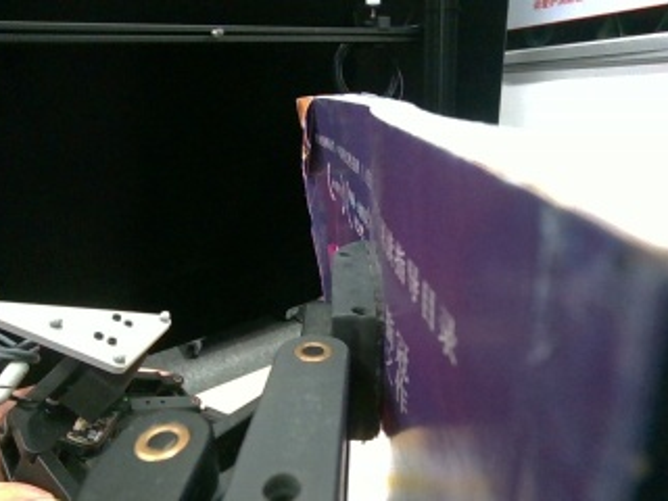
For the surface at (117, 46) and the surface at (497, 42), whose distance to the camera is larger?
The surface at (497, 42) is farther.
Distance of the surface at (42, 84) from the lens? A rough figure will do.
I'd say 1.0m.
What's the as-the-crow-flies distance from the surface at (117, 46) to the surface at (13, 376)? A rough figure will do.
The distance is about 1.1m.
